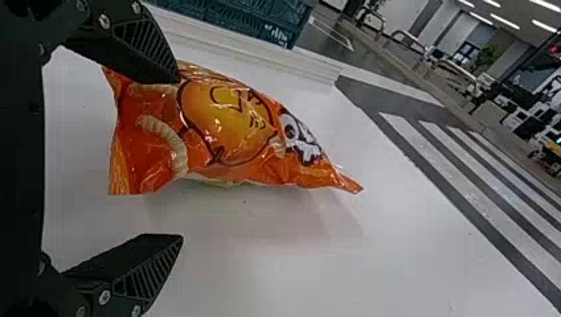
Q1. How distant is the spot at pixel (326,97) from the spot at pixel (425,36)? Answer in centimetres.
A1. 1376 cm.

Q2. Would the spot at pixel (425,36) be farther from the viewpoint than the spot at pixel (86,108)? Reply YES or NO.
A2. YES.

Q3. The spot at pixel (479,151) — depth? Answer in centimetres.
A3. 432 cm.

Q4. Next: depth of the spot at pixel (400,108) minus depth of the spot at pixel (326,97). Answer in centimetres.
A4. 342 cm.

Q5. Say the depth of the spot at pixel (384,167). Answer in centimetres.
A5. 47 cm.

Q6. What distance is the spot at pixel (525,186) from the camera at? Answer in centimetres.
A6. 403 cm.

